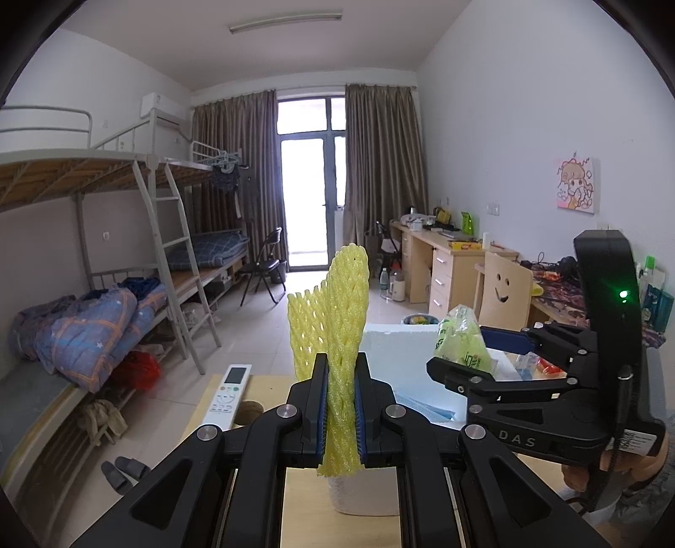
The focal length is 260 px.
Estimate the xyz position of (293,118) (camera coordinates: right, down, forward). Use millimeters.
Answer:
(-660, -2503, 3063)

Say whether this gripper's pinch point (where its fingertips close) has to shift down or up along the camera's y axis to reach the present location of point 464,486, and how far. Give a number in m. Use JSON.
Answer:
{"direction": "down", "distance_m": 0.020}

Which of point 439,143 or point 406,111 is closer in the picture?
point 439,143

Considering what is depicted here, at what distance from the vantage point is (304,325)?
0.128m

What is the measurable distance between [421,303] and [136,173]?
2.647 m

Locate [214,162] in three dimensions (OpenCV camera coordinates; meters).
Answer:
(-1.309, -1.375, 2.254)

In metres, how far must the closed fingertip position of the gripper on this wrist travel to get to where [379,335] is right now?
0.174

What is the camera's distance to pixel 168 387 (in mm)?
1363

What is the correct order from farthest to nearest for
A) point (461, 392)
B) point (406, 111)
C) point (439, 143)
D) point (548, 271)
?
point (406, 111) > point (439, 143) > point (548, 271) > point (461, 392)

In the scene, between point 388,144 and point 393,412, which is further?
point 388,144

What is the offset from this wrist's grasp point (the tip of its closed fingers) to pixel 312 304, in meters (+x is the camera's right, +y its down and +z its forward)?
(-0.014, -0.029, 0.001)

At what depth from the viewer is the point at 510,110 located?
1.222 meters

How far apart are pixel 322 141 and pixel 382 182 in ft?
3.437

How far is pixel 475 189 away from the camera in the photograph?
79.78 inches

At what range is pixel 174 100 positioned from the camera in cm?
224.4

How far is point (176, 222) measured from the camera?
292.7 cm

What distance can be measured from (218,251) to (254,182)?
1.091 meters

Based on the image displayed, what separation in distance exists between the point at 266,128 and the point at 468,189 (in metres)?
2.695

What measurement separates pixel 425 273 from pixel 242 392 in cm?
228.7

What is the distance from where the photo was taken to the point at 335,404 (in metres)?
0.099

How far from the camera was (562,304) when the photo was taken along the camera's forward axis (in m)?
0.682

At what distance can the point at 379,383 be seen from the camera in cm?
9.8

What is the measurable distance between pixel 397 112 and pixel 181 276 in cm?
334.3

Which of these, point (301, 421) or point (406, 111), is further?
point (406, 111)

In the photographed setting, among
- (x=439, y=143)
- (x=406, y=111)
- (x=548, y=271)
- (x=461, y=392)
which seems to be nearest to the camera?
(x=461, y=392)

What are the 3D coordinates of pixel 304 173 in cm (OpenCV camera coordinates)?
(-49.4, -168.5, 334.9)

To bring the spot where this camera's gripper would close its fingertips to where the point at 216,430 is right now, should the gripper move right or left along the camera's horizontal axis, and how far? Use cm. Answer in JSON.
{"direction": "left", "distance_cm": 3.8}
